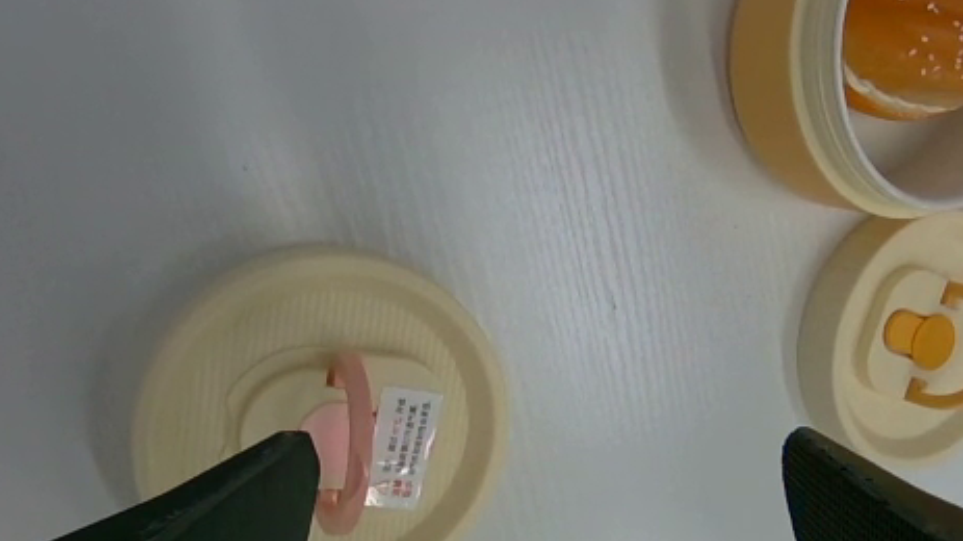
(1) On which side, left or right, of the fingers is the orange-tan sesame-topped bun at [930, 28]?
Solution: Right, that's it.
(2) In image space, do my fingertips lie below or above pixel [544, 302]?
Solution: The fingertips appear below pixel [544, 302] in the 2D image.
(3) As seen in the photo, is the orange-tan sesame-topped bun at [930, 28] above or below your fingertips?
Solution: The orange-tan sesame-topped bun at [930, 28] appears above the fingertips in the photo.
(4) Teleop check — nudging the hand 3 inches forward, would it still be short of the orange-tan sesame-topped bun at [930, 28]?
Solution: Yes.
